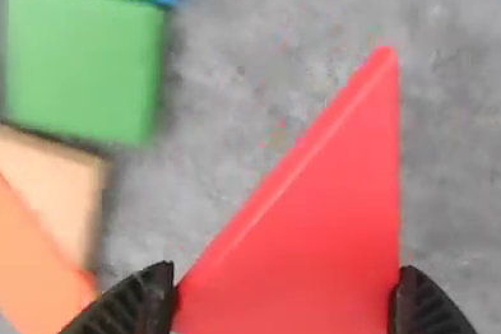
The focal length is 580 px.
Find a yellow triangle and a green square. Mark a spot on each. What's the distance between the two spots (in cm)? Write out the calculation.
Yellow triangle: at (59, 179), depth ~ 15.8 cm
Green square: at (84, 49), depth ~ 14.2 cm
Difference across the image ~ 3.4 cm
Depth difference = 15.8 - 14.2 = 1.6 cm
Straight-line distance = sqrt(difference across the image**2 + depth difference**2) = sqrt(3.4**2 + 1.6**2) = 3.8 cm
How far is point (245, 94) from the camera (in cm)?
15.9
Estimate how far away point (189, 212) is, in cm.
17.3
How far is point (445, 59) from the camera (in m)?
0.16
